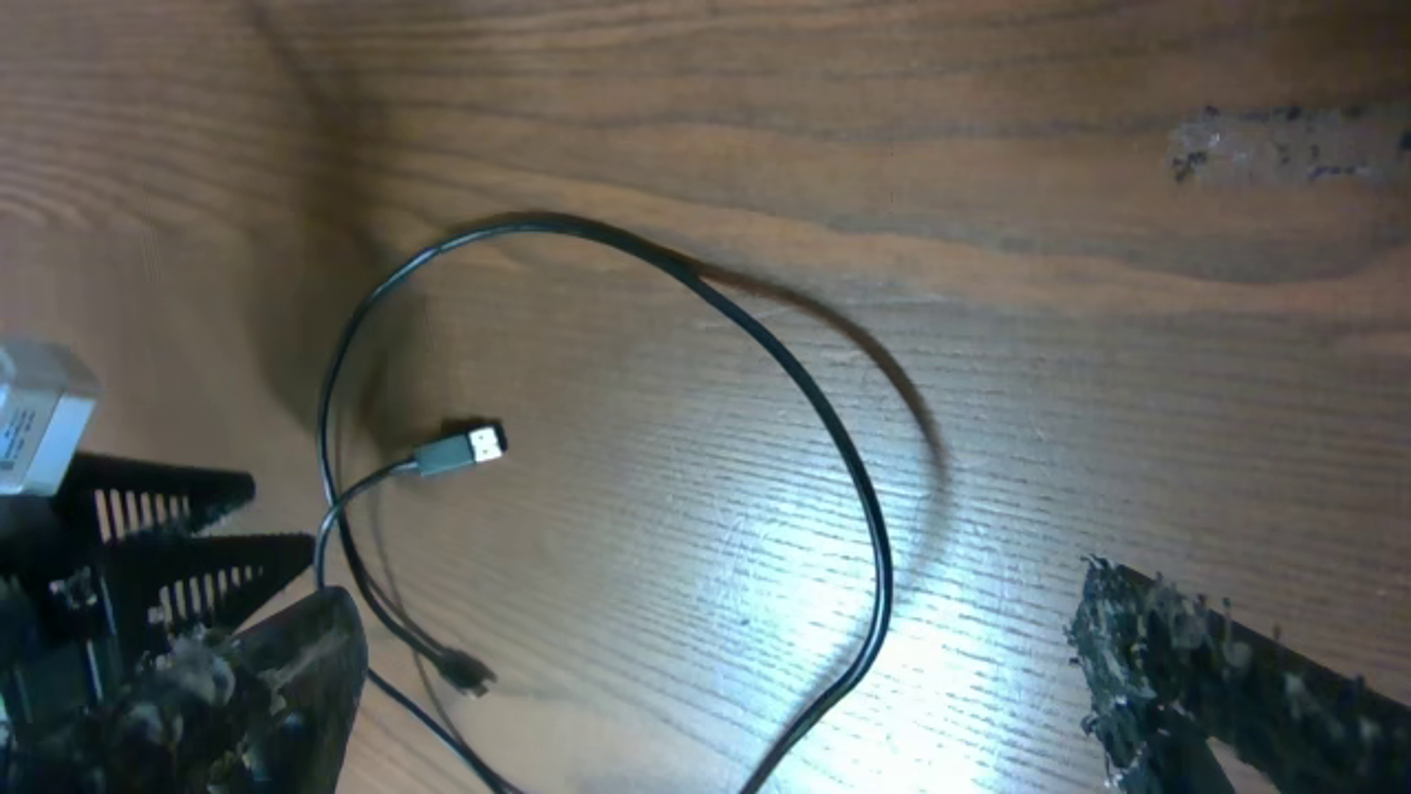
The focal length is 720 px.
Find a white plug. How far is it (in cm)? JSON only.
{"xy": [47, 378], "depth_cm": 22.2}
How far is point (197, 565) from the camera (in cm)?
25.5
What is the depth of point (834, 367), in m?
0.225
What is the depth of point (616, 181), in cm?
25.0
